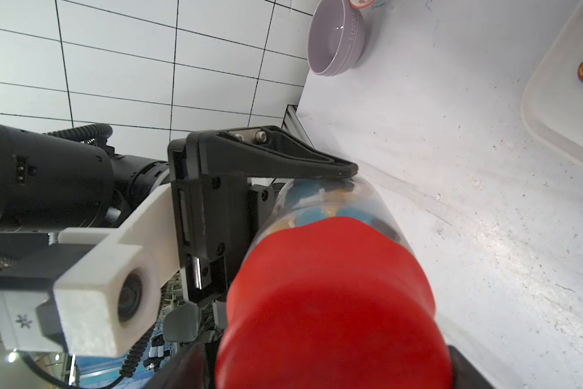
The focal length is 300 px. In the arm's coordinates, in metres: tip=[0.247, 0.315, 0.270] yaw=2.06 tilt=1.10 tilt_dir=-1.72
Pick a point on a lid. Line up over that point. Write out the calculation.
Lid: pixel (331, 341)
Going straight down, the gripper lands at: (318, 362)
Gap right in the image ~ 0.021 m
Gap up in the image ~ 0.014 m
Image right, in the arm's axes = (cos(yaw), sin(yaw)) = (cos(2.06), sin(2.06)) = (-0.470, 0.883)
Image up, in the arm's axes = (-sin(yaw), cos(yaw)) = (-0.883, -0.470)
Move = gap right * image right + gap up * image up = 0.021 * (-0.470, 0.883) + 0.014 * (-0.883, -0.470) = (-0.022, 0.012) m
Target = tip + move = (0.247, 0.315) + (-0.022, 0.012) = (0.225, 0.327) m
Distance to move = sqrt((-0.022)**2 + 0.012**2) = 0.025 m
Lined up already (within 0.02 m)? 0.025 >= 0.02, so no
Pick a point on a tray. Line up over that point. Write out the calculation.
Tray: pixel (550, 117)
Going straight down, the gripper lands at: (318, 362)
Gap right in the image ~ -0.023 m, after correcting for the viewing angle (in raw pixels, the point is right of the landing spot)
Gap up in the image ~ 0.128 m
Image right, in the arm's axes = (cos(yaw), sin(yaw)) = (cos(2.06), sin(2.06)) = (-0.470, 0.883)
Image up, in the arm's axes = (-sin(yaw), cos(yaw)) = (-0.883, -0.470)
Move = gap right * image right + gap up * image up = -0.023 * (-0.470, 0.883) + 0.128 * (-0.883, -0.470) = (-0.102, -0.080) m
Target = tip + move = (0.247, 0.315) + (-0.102, -0.080) = (0.145, 0.235) m
Distance to move = sqrt((-0.102)**2 + (-0.080)**2) = 0.130 m
Lined up already (within 0.02 m)? 0.130 >= 0.02, so no
